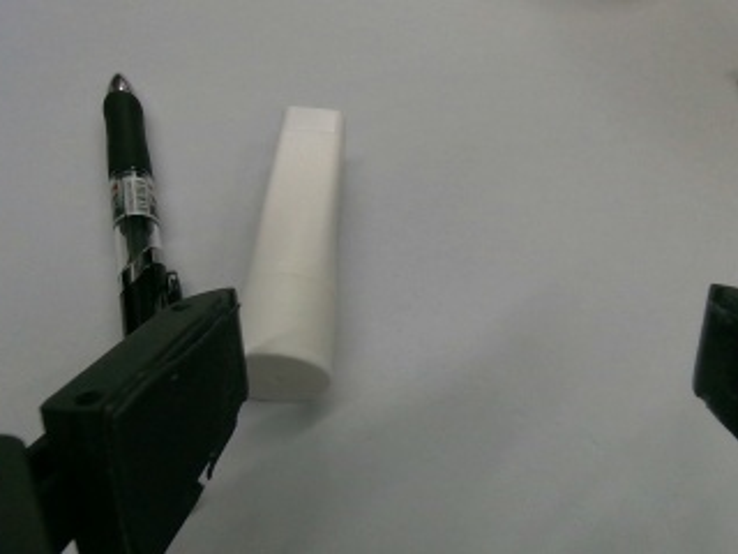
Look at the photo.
Prompt: The black pen at column 127, row 183 — depth?
Response: approx. 0.152 m

Prompt: Camera distance of the white cap-like tube at column 296, row 252?
Response: approx. 0.128 m

Prompt: Is distance camera to the spot at pixel column 464, row 382 smaller than 0.092 m?
Response: no

Prompt: the depth at the spot at pixel column 227, row 35?
Response: approx. 0.218 m

Prompt: From the white cap-like tube at column 296, row 252, how far is the black pen at column 127, row 183?
Response: approx. 0.061 m

Prompt: Which is the more distant of the spot at pixel column 211, row 497 and the spot at pixel column 503, row 308?
Response: the spot at pixel column 503, row 308

Prompt: What depth does the camera see the spot at pixel column 653, row 460 at?
Response: approx. 0.120 m

